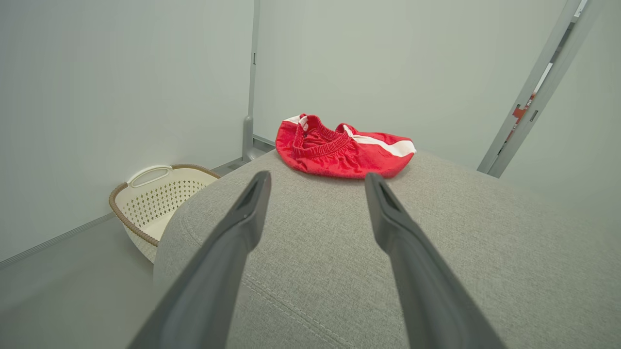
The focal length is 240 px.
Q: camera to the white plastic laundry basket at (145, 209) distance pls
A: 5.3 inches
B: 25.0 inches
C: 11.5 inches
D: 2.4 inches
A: B: 25.0 inches
